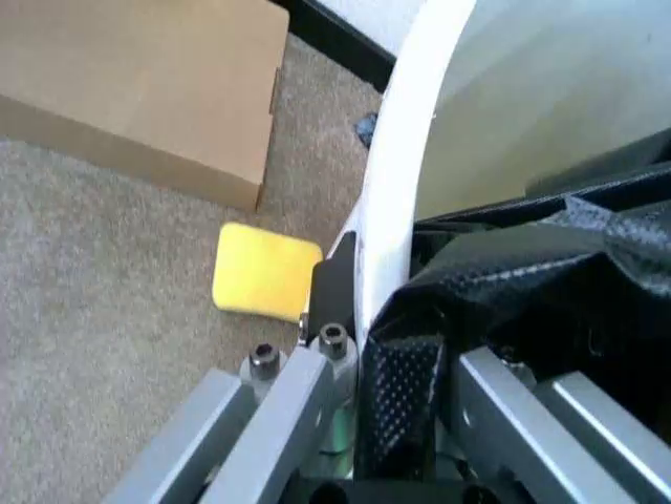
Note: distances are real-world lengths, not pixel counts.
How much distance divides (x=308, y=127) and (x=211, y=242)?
17.4 centimetres

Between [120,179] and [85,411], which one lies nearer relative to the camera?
[85,411]

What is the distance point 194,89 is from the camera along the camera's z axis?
1.114 ft

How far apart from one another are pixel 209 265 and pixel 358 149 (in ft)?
0.756

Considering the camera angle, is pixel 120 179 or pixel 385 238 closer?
pixel 385 238

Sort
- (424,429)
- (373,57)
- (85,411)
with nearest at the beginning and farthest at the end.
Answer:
(424,429)
(85,411)
(373,57)

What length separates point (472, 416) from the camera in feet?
0.267

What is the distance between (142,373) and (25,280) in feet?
0.381

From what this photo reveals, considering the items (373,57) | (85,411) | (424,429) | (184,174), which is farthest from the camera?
(373,57)

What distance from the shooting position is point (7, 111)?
11.55 inches

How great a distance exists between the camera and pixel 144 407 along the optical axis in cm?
30.5

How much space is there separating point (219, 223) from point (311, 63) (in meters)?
0.221

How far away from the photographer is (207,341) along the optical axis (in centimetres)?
33.9

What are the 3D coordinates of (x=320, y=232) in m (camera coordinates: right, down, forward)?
(-0.019, -0.021, 0.419)

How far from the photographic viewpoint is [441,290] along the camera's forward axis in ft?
0.272

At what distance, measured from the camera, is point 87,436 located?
28.5cm

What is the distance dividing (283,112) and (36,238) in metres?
0.278

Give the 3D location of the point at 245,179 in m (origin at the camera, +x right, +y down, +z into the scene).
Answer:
(-0.091, -0.058, 0.342)

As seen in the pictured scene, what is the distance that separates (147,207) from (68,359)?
0.126 m

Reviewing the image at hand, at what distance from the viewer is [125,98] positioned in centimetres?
31.2

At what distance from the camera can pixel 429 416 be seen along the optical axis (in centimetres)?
8.3

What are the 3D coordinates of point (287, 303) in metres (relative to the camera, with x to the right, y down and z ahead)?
(-0.050, 0.038, 0.358)

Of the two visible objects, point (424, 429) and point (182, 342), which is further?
point (182, 342)
